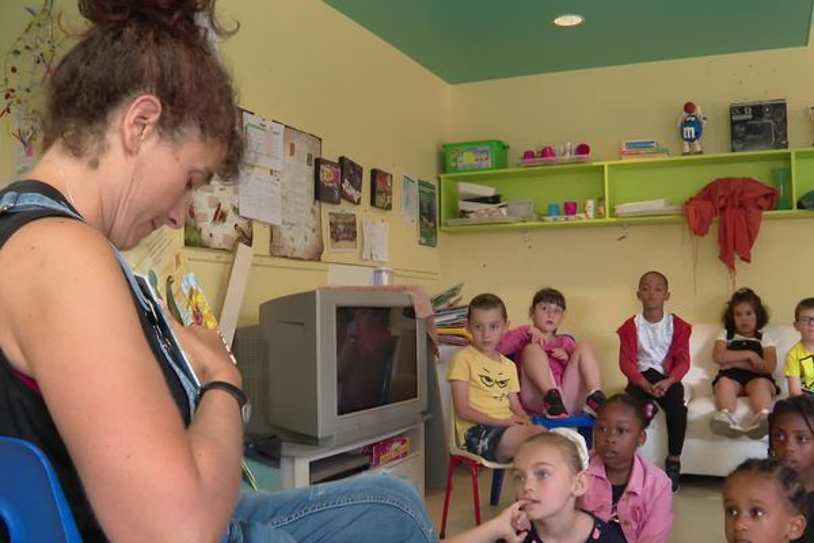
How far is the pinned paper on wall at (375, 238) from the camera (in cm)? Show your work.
Edges: (376, 220), (375, 261)
True span ≈ 22.0 cm
Span in pixels = √((376 - 375)² + (261 - 220)²) = 41 px
Focal length ≈ 750 px
Distance from the camera = focal length · true span / span in pixels = 750 · 22.0 / 41 = 402.4 cm
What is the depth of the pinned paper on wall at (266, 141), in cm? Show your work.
Edges: (243, 111), (280, 170)
True span ≈ 28.9 cm
Span in pixels = √((280 - 243)² + (170 - 111)²) = 70 px
Distance from the camera = focal length · true span / span in pixels = 750 · 28.9 / 70 = 309.6 cm
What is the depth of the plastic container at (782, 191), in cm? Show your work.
Edges: (779, 167), (784, 210)
True span ≈ 24.3 cm
Span in pixels = √((784 - 779)² + (210 - 167)²) = 43 px
Distance from the camera = focal length · true span / span in pixels = 750 · 24.3 / 43 = 423.8 cm
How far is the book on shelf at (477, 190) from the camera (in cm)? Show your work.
Edges: (456, 190), (496, 190)
True span ≈ 25.6 cm
Span in pixels = 496 - 456 = 40 px
Distance from the camera = focal length · true span / span in pixels = 750 · 25.6 / 40 = 480.0 cm
